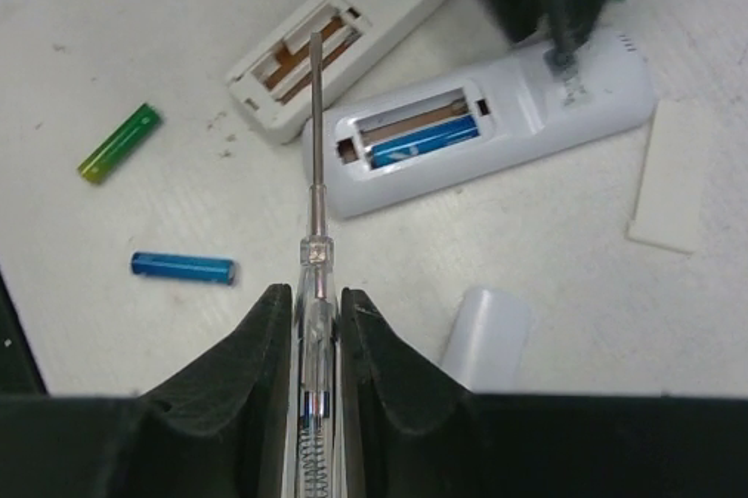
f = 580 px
For the green battery @ x=121, y=142 to get to the flat white battery cover @ x=673, y=172, it must be dragged across the image to the right.
The blue battery @ x=184, y=268, compared to the flat white battery cover @ x=673, y=172, appears on the left side in the image.
direction to move the flat white battery cover @ x=673, y=172 to reach the white remote control @ x=506, y=120, left or right: left
If the blue battery @ x=184, y=268 were picked up and set down at the small white cap @ x=485, y=325, it would have traveled across the image to the right.
the on-screen vertical direction for getting the flat white battery cover @ x=673, y=172 to the small white cap @ x=485, y=325 is down
Considering only the image's vertical axis, the way the blue battery @ x=184, y=268 lies from the flat white battery cover @ x=673, y=172 is down.
The way the small white cap @ x=485, y=325 must go, vertically in the frame, to land at the green battery @ x=121, y=142 is up.
